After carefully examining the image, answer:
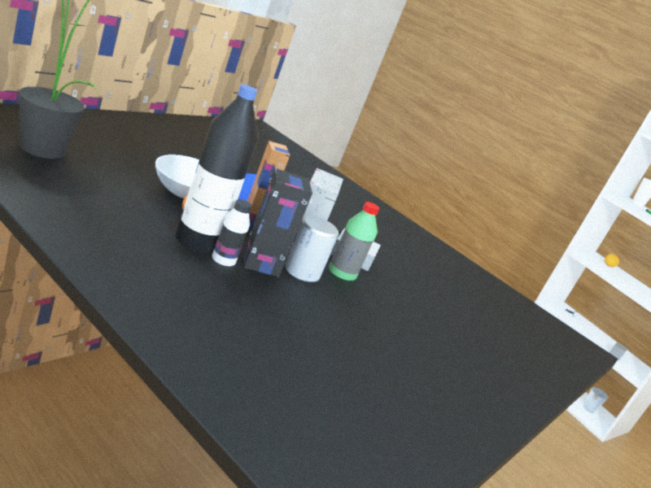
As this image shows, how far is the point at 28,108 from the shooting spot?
1.252 m

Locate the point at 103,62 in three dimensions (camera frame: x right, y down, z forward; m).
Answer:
(-0.542, -0.445, 1.594)

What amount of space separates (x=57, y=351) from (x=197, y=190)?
113.4 centimetres

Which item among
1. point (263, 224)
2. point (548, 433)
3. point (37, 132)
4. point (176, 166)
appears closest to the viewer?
point (263, 224)

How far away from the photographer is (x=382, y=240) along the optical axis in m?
1.595

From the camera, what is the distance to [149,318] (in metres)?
0.978

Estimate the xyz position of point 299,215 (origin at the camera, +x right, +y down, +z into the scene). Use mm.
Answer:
(-47, -51, 1182)

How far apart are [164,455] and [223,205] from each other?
100.5 centimetres

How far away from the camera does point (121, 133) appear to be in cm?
157.0

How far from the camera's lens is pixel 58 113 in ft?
4.124

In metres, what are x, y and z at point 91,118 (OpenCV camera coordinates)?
(-0.569, -0.306, 1.584)

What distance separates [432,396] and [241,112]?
22.71 inches

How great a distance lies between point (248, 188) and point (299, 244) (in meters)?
0.365

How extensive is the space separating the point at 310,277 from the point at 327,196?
0.161 metres

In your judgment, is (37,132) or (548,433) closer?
(37,132)

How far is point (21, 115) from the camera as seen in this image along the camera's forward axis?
1273mm

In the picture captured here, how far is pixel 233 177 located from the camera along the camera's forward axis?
1153 mm

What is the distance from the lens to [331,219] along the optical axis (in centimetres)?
159.1

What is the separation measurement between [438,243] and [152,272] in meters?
0.861

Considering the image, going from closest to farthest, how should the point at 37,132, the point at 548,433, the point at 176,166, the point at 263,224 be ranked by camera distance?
the point at 263,224, the point at 37,132, the point at 176,166, the point at 548,433

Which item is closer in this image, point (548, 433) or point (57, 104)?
point (57, 104)

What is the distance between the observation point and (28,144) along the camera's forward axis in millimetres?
1291
